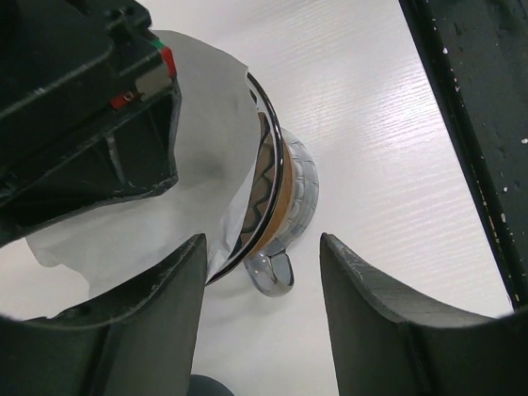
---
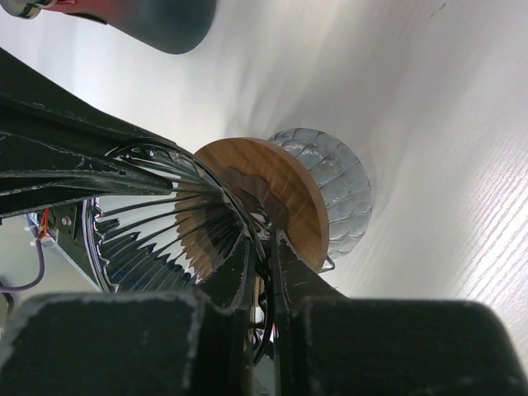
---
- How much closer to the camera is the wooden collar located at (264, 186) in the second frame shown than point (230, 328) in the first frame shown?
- 0.144 m
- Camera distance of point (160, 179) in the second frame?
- 0.145 m
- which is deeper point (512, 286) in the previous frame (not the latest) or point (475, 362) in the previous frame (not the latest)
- point (512, 286) in the previous frame (not the latest)
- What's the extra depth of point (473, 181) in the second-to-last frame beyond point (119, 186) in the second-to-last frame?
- 0.129 m
